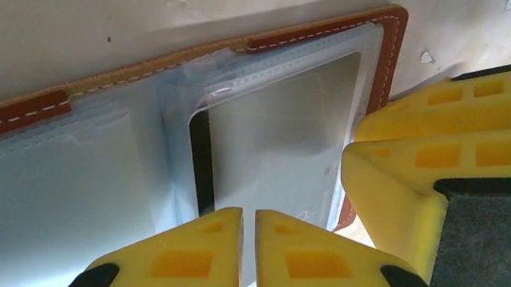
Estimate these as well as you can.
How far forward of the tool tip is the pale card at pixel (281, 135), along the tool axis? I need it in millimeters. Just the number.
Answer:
18
